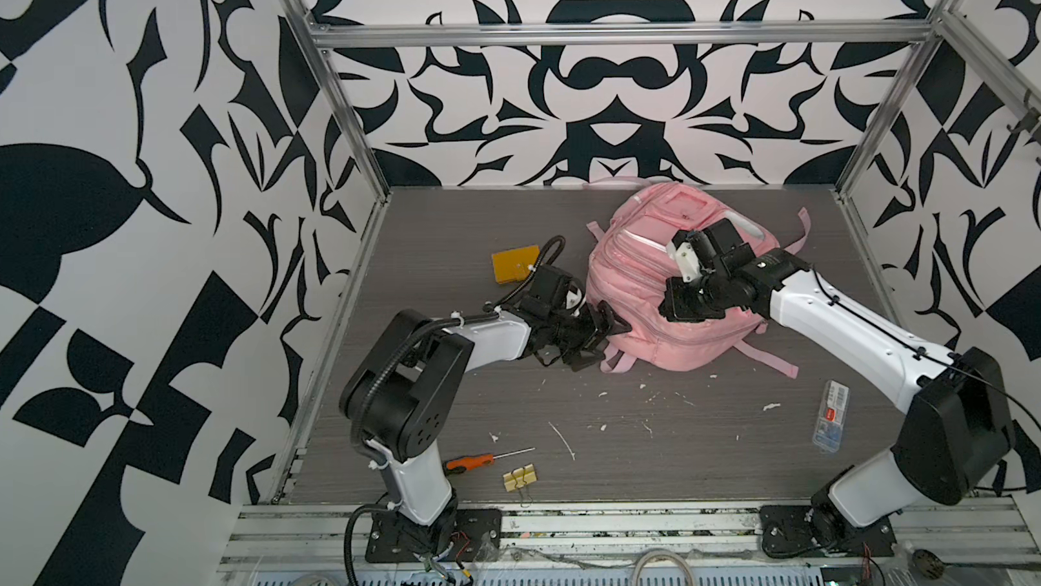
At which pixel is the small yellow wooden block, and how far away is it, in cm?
(515, 479), 78.6 cm
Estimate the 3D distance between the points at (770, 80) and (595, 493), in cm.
89.2
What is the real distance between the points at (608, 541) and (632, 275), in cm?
42.3
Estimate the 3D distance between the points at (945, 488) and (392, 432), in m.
0.521
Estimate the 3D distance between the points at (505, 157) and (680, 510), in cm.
85.4
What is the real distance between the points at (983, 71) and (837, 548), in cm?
78.2
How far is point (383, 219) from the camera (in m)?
1.215
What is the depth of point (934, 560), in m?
0.720
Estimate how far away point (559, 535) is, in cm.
76.9
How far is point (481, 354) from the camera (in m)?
0.584
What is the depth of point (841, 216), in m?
1.234
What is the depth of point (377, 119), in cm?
113.0
